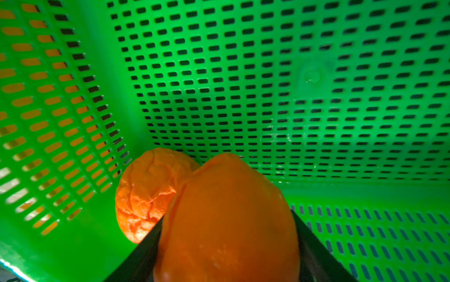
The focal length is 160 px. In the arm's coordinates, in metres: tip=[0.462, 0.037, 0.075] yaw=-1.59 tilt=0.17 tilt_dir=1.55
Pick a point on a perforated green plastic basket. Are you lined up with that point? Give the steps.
Perforated green plastic basket: pixel (267, 85)
Going straight down, the gripper lands at: (237, 154)
Offset right in the picture ≈ 0.021 m
Offset up in the picture ≈ 0.063 m
Picture right, in the arm's axes = (cos(yaw), sin(yaw)) = (cos(-1.59), sin(-1.59)) = (-0.019, -1.000)
Picture up, in the arm's axes = (-sin(yaw), cos(yaw)) = (1.000, -0.019)
Move = offset right × picture right + offset up × picture up = 0.021 × (-0.019, -1.000) + 0.063 × (1.000, -0.019) = (0.063, -0.022) m
Target = tip + move = (0.462, 0.037) + (0.063, -0.022) = (0.525, 0.015) m
Distance to move = √(0.063² + (-0.022)²) = 0.067 m
Lined up (within 0.02 m)? 0.067 ≥ 0.02, so no
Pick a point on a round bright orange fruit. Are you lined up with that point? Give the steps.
Round bright orange fruit: pixel (226, 220)
Going straight down, the gripper lands at: (237, 154)
Offset right in the picture ≈ 0.002 m
Offset up in the picture ≈ 0.028 m, ignoring height (the point only appears below the landing spot because of the viewpoint)
Picture right, in the arm's axes = (cos(yaw), sin(yaw)) = (cos(-1.59), sin(-1.59)) = (-0.019, -1.000)
Picture up, in the arm's axes = (-sin(yaw), cos(yaw)) = (1.000, -0.019)
Move = offset right × picture right + offset up × picture up = 0.002 × (-0.019, -1.000) + 0.028 × (1.000, -0.019) = (0.028, -0.003) m
Target = tip + move = (0.462, 0.037) + (0.028, -0.003) = (0.490, 0.034) m
Distance to move = √(0.028² + (-0.003)²) = 0.028 m
Lined up (within 0.02 m)? 0.028 ≥ 0.02, so no
